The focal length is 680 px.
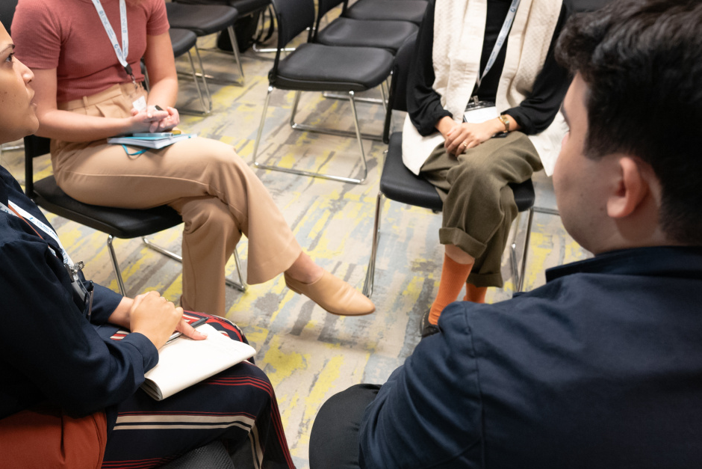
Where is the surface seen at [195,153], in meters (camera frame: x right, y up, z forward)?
(-0.45, 0.23, 1.93)

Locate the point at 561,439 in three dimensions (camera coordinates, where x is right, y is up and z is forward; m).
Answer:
(0.19, -0.19, 0.65)

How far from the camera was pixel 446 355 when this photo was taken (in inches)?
28.7

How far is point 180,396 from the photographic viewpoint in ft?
4.12

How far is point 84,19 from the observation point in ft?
6.34

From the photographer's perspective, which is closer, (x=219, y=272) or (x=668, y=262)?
(x=668, y=262)

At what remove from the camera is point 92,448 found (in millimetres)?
1111

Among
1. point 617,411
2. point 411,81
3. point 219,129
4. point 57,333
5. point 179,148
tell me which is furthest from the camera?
point 219,129

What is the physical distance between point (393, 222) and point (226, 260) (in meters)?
1.13

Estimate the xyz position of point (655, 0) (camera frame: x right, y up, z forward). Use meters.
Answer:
(0.31, 0.24, 0.74)

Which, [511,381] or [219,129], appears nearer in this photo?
[511,381]

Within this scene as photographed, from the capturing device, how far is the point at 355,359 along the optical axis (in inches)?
88.1

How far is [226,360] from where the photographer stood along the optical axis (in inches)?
51.1

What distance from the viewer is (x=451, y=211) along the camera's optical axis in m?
2.10

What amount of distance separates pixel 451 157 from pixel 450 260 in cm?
33

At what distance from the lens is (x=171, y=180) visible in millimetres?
1928

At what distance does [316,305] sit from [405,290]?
346mm

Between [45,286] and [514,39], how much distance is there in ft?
5.97

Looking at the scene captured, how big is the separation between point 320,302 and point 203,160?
615 millimetres

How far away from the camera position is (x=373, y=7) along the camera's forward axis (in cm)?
418

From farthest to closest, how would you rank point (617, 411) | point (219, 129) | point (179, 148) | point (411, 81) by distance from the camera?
point (219, 129) → point (411, 81) → point (179, 148) → point (617, 411)

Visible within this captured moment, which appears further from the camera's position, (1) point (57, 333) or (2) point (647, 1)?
(1) point (57, 333)

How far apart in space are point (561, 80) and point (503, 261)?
0.80 meters
